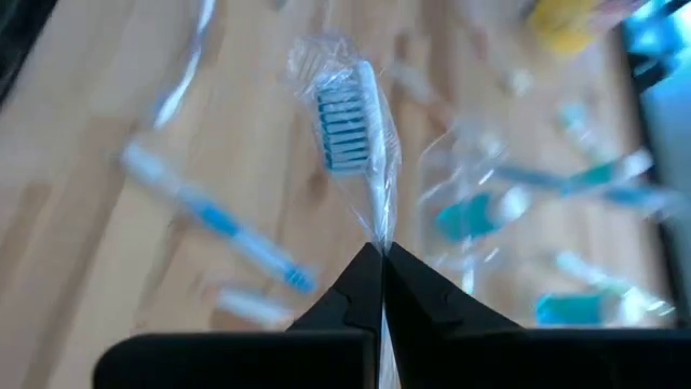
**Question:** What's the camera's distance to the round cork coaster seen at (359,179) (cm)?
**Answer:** Not in this picture

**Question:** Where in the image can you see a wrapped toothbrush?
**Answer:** (348,119)

